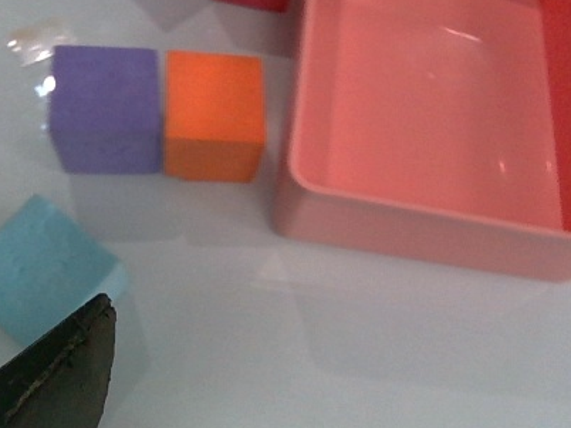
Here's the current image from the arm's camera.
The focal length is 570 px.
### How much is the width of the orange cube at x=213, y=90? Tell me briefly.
It measures about 5.9 centimeters.

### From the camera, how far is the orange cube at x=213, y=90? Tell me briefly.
Depth: 34.3 centimeters.

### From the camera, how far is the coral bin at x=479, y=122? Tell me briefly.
Estimated at 45.7 centimeters.

